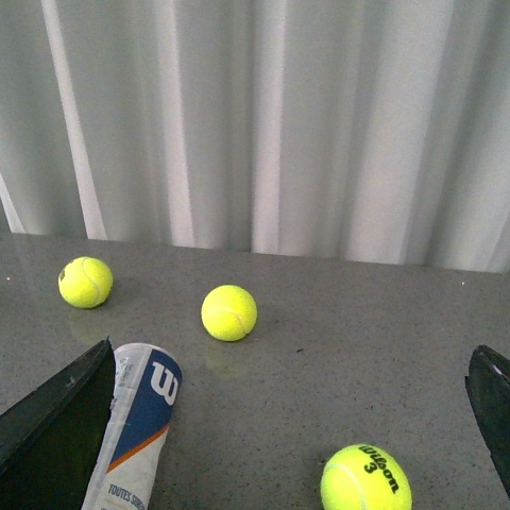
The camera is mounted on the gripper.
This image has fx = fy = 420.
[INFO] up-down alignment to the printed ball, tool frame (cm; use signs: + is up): -22.3
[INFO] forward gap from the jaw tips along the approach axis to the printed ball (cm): 11.1
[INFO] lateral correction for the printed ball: right
